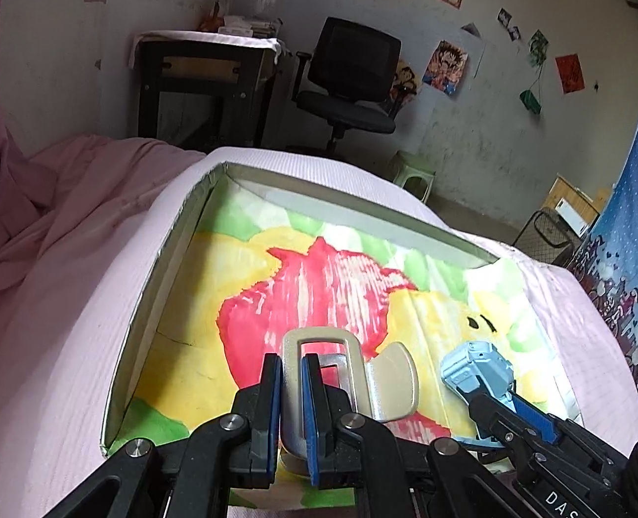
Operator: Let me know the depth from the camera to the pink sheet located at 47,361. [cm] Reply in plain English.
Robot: The pink sheet located at 47,361 lies at roughly 19.8 cm from the camera.
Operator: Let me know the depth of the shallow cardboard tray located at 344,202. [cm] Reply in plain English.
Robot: The shallow cardboard tray located at 344,202 lies at roughly 29.8 cm from the camera.
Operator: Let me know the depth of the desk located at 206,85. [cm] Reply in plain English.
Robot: The desk located at 206,85 lies at roughly 73.1 cm from the camera.
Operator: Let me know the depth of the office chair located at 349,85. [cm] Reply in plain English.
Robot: The office chair located at 349,85 lies at roughly 153.7 cm from the camera.
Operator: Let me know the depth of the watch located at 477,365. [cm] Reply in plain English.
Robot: The watch located at 477,365 lies at roughly 16.7 cm from the camera.
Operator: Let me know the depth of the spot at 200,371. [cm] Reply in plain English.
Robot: The spot at 200,371 lies at roughly 13.6 cm from the camera.
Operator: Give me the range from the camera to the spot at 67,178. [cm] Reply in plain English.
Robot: The depth of the spot at 67,178 is 41.4 cm.
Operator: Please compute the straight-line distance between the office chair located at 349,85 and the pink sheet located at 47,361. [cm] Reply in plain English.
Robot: Between the office chair located at 349,85 and the pink sheet located at 47,361, the distance is 178.9 cm.
